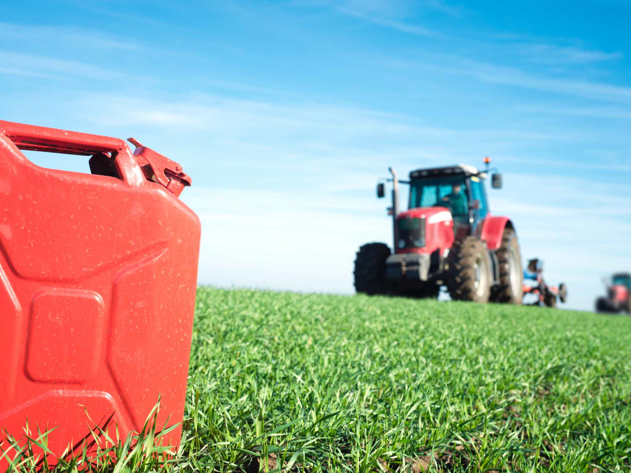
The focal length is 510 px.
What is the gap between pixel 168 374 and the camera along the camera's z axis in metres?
1.53

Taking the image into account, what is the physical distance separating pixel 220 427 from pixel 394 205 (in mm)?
8053

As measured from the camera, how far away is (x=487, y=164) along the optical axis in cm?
1023

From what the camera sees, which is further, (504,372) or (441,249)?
(441,249)

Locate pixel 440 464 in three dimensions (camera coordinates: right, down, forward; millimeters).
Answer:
(456, 834, 1888)

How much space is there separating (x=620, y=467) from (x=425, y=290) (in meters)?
8.40

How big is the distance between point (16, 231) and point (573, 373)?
3901mm

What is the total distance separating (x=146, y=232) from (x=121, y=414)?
0.53m

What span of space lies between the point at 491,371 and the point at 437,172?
7.26 m

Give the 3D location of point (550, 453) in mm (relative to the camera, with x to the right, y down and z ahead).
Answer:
(941, 869, 2073)

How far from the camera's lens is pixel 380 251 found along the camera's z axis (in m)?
10.0

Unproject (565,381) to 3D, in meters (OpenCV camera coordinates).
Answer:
(1.71, 1.00, 3.55)

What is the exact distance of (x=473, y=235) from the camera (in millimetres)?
9923

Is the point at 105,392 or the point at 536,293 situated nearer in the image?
the point at 105,392

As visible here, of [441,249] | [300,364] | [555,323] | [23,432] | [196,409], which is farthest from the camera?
[441,249]

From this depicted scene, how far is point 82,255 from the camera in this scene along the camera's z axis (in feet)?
4.58

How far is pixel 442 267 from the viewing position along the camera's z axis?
923cm

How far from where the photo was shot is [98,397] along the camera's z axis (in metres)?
1.44

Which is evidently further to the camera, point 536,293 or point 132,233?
point 536,293

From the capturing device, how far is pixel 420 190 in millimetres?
10278

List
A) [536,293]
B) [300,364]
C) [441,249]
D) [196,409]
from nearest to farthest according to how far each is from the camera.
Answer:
[196,409] → [300,364] → [441,249] → [536,293]

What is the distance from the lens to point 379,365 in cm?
301

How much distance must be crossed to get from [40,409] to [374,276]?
8732 mm
